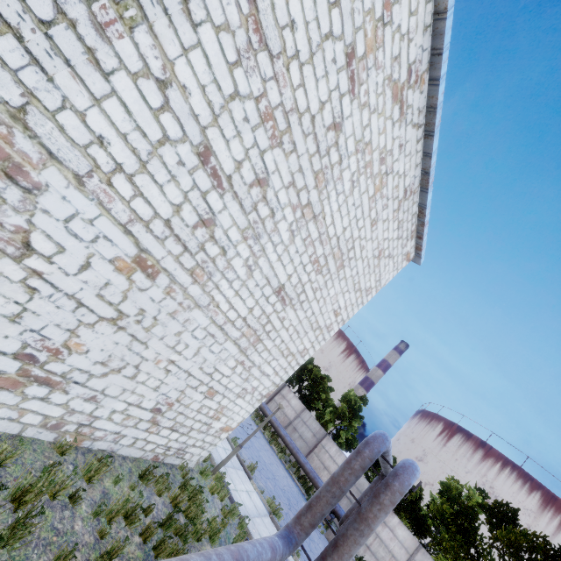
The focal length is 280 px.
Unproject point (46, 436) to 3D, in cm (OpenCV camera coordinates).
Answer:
(-431, 287, 518)

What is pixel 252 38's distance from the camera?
3.98 m

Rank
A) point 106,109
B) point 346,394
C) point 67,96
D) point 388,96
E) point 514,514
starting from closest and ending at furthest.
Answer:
point 67,96 < point 106,109 < point 388,96 < point 514,514 < point 346,394

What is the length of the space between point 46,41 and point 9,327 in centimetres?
358

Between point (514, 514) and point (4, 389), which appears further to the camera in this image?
point (514, 514)

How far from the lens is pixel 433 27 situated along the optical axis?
588cm

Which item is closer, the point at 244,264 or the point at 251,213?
the point at 251,213

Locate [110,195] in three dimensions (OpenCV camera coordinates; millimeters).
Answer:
(-2365, -1173, 3891)

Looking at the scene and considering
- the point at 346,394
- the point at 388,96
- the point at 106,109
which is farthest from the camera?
the point at 346,394

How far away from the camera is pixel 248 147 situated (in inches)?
187

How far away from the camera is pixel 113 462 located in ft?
20.5

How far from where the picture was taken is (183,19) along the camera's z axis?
344 centimetres

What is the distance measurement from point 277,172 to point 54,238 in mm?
3690

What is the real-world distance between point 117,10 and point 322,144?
3.70 metres

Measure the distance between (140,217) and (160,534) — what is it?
654cm

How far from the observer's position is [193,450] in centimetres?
847

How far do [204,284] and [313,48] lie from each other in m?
4.51

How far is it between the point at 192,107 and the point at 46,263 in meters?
2.95

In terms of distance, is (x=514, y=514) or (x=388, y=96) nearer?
(x=388, y=96)

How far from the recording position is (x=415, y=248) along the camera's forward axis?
35.8 ft

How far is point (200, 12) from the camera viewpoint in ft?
11.5

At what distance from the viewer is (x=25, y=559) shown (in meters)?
3.68

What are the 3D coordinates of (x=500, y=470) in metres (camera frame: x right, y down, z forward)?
(50.45, 43.43, 64.19)
